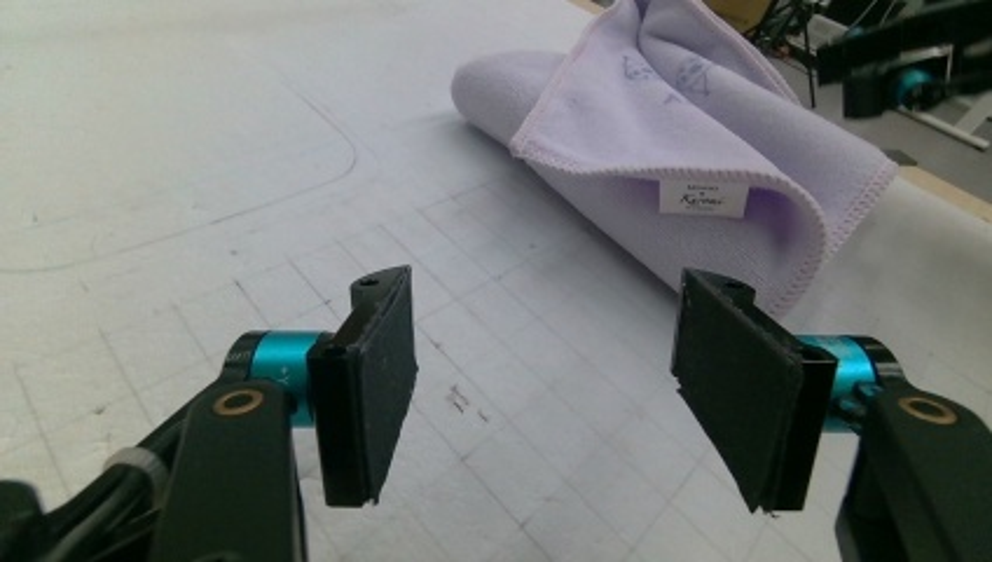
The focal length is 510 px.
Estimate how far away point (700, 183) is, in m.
0.183
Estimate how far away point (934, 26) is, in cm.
28.1
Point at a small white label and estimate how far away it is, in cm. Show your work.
Position in the image: (703, 197)
Edges: (660, 196), (744, 201)
Apparent size = sqrt((744 - 660)^2 + (201 - 196)^2) = 84 px
Physical size ≈ 2.9 cm
Distance from the camera = focal length * physical size / apparent size = 510 * 2.9 / 84 = 17.6 cm
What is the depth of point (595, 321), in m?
0.195
